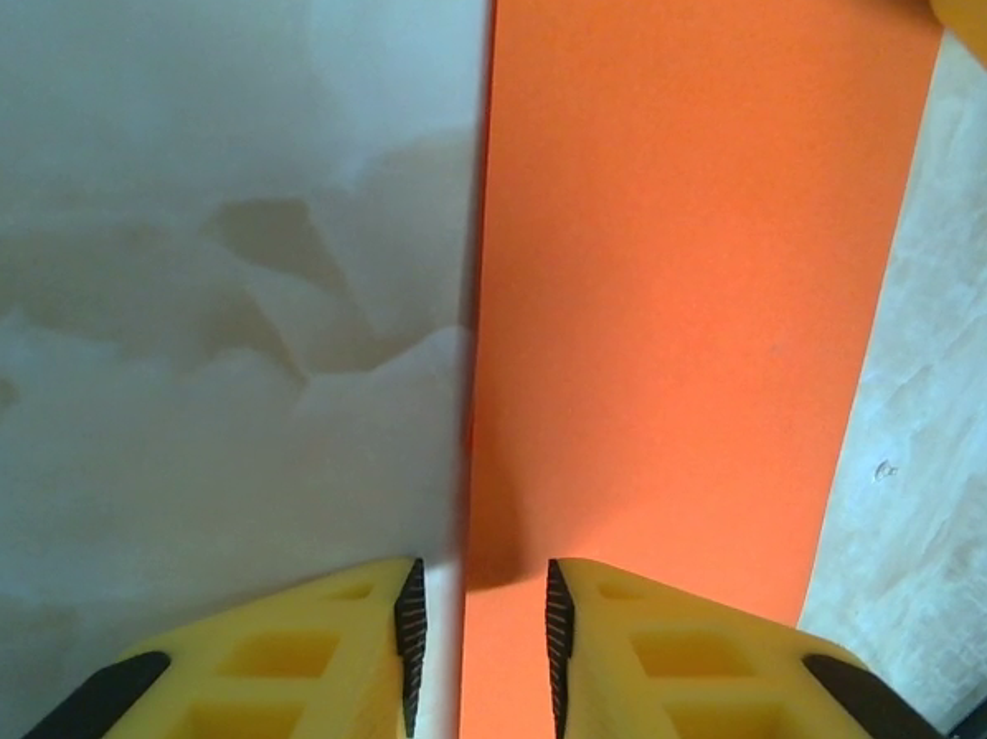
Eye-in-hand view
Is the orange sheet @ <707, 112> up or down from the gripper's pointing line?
up
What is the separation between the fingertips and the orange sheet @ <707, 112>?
7.5 cm
